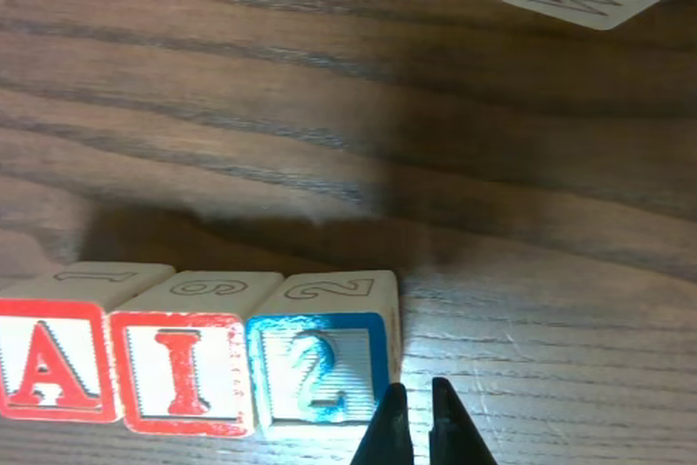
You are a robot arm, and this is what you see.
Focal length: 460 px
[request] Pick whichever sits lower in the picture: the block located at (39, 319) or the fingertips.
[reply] the fingertips
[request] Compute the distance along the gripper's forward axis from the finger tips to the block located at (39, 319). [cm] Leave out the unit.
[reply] 1.1
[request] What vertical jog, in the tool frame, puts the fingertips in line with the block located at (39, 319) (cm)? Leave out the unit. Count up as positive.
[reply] +1.8
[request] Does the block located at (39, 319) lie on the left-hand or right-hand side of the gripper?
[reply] left
